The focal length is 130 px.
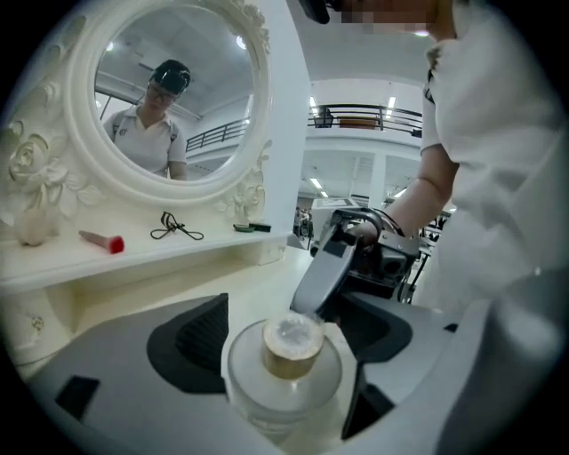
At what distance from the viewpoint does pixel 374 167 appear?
2160 mm

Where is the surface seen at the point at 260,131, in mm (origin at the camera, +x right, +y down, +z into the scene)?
(-88, -329, 399)

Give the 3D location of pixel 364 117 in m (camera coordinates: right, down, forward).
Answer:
(1.864, -2.590, 2.350)

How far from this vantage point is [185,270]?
237mm

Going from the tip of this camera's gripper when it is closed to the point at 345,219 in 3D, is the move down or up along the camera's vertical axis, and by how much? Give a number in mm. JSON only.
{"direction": "up", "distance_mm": 63}

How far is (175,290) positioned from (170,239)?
0.09m

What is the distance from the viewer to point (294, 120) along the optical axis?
2.111ft

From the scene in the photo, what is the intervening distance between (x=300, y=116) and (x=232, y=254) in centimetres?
89.9

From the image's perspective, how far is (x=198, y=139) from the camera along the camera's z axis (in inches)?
161.32

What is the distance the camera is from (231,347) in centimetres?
11.2

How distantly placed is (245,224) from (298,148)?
0.65m

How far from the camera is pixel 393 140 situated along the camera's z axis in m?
1.86

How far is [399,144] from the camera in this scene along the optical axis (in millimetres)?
1853

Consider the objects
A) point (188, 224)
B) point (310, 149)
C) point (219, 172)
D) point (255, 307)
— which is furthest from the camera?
point (310, 149)

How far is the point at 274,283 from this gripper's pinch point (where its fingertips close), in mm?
183

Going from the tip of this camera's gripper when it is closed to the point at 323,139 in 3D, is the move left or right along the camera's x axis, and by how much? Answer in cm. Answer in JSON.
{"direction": "right", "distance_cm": 78.5}

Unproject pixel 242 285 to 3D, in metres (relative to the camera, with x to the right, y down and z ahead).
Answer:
(-0.084, 0.113, 0.243)

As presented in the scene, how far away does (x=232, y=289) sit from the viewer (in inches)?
8.80

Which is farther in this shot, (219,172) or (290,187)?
(290,187)

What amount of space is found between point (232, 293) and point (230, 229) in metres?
0.16

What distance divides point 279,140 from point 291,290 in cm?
58.2

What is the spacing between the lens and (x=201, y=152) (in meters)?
4.07

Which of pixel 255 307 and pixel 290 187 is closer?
pixel 255 307

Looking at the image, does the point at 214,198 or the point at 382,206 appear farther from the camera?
the point at 382,206

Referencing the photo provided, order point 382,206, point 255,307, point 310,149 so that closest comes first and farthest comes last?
1. point 255,307
2. point 382,206
3. point 310,149

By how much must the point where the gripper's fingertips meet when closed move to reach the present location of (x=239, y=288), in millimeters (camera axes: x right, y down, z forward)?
(-94, 61, 122)

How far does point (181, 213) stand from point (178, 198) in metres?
0.03
